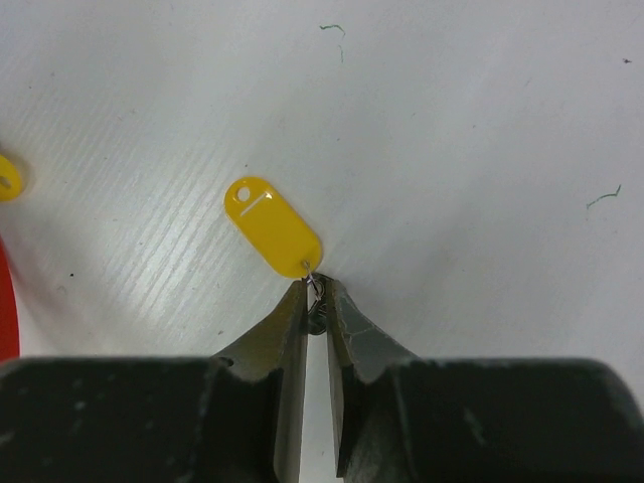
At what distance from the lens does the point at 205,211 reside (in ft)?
0.54

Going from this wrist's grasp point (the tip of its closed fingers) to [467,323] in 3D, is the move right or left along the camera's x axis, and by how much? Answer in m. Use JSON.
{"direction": "right", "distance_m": 0.063}

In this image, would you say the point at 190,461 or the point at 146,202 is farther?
the point at 146,202

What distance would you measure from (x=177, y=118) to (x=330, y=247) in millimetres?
84

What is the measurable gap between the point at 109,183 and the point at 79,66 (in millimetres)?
51

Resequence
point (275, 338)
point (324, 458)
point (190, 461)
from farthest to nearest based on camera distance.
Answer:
point (324, 458) → point (275, 338) → point (190, 461)

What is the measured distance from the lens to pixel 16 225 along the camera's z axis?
0.16 metres

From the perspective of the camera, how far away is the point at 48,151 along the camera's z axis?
0.539ft

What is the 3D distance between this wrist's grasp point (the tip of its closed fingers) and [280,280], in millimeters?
21

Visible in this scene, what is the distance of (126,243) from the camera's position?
0.537 ft

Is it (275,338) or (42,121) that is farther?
(42,121)

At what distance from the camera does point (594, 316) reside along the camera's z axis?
16.5 cm

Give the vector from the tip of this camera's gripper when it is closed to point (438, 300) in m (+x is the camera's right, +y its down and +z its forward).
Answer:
(0.051, 0.007, 0.015)

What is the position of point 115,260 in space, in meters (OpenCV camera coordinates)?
(-0.087, 0.007, 0.164)

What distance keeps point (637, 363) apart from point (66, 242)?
9.70 inches

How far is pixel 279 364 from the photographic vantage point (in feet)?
0.23

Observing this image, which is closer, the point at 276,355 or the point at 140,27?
the point at 276,355

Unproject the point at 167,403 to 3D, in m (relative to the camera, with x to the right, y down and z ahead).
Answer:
(-0.013, 0.013, 0.032)

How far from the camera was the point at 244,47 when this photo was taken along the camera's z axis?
0.17 meters

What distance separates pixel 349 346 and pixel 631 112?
17.0cm

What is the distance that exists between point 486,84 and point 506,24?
0.090ft

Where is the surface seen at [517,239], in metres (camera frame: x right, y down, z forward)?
(0.083, -0.001, 0.165)

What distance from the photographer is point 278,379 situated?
0.200ft

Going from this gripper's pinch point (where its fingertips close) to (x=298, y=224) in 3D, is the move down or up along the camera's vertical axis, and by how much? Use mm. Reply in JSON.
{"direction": "up", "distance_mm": 24}

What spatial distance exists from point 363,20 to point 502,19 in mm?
60

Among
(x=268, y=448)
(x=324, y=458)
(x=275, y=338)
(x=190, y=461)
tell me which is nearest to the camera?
(x=190, y=461)

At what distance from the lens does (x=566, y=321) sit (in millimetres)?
165
